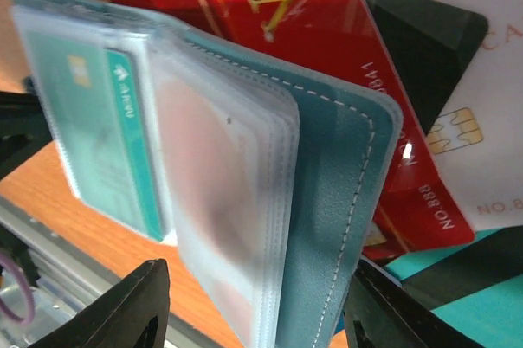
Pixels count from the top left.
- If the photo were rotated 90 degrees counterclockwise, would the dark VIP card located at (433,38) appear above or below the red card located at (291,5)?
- Above
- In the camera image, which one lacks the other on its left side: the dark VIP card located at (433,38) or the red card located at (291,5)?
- The red card
